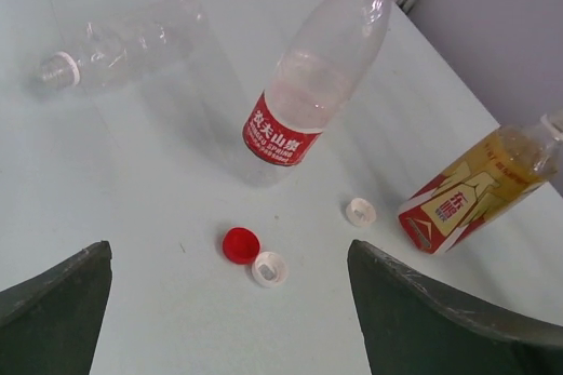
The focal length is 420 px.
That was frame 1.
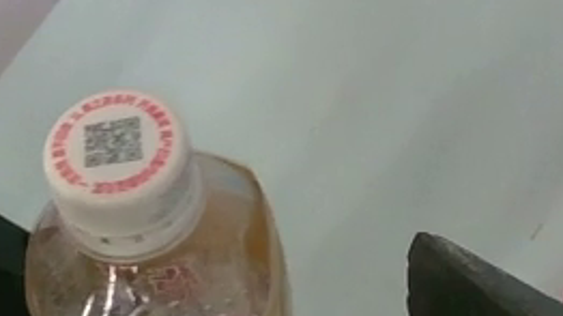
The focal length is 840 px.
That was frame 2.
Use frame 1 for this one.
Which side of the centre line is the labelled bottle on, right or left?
Right
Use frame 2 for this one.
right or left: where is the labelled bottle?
Left
